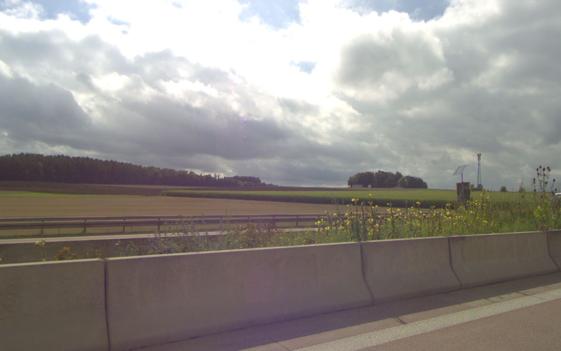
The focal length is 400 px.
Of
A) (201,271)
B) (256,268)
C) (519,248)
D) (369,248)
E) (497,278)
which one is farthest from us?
(519,248)

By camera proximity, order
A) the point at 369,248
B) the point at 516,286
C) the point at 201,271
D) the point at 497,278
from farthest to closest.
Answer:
the point at 497,278 > the point at 516,286 > the point at 369,248 > the point at 201,271

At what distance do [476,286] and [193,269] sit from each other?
15.9ft

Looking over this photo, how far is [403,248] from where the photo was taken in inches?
250

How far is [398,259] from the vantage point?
6237mm

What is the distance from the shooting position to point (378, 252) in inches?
237

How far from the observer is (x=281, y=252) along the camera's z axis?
5017 millimetres

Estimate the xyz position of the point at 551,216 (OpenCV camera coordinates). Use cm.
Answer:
(637, 93, 982)

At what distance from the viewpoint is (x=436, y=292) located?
6255 mm

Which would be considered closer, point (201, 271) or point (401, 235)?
point (201, 271)

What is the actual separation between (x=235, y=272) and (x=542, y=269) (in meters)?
7.05

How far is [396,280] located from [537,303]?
6.31 ft

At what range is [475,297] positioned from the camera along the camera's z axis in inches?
237

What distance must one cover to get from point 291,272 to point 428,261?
9.00 feet

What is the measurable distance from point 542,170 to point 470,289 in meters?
4.34

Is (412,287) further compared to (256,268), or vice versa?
(412,287)

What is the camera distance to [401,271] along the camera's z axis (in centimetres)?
620

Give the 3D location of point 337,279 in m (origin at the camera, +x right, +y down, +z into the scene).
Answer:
(0.77, 1.37, 5.47)

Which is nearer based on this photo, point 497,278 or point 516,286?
point 516,286

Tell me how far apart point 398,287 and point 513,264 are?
3446mm

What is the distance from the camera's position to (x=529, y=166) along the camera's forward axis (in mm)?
9326

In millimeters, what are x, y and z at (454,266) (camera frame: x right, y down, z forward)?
(2949, 1491, 6957)

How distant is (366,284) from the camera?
5701 mm
